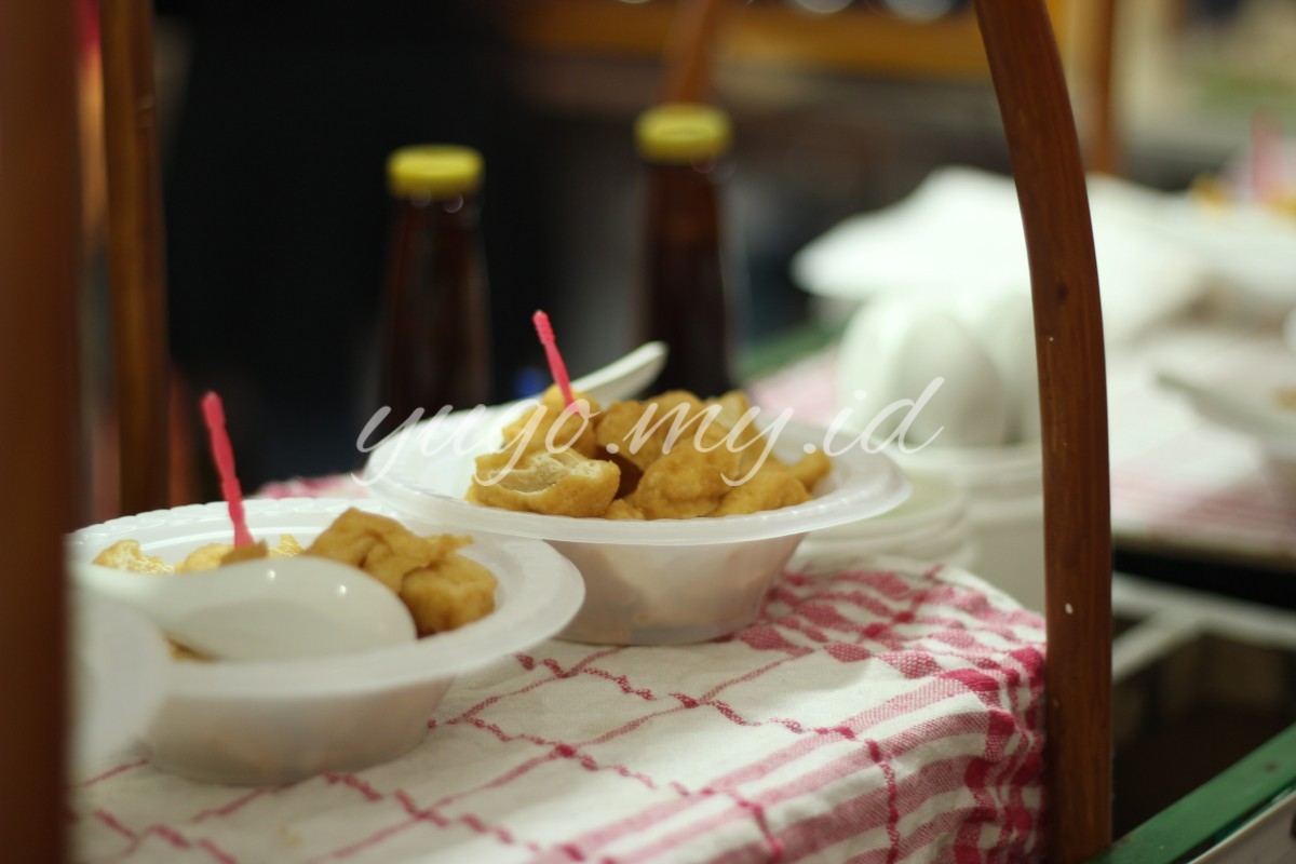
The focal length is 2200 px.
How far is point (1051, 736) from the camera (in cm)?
57.0
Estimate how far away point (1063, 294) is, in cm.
54.0
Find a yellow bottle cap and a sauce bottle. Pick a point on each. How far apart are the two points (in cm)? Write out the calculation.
Yellow bottle cap: at (682, 132), depth: about 74.2 cm
Sauce bottle: at (685, 247), depth: about 74.0 cm
Gap in the image plane: about 3.9 cm
Depth gap = 74.2 - 74.0 = 0.2 cm
Straight-line distance = sqrt(gap in the image plane^2 + depth gap^2) = sqrt(3.9^2 + 0.2^2) = 3.9 cm
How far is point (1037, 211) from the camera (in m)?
0.539
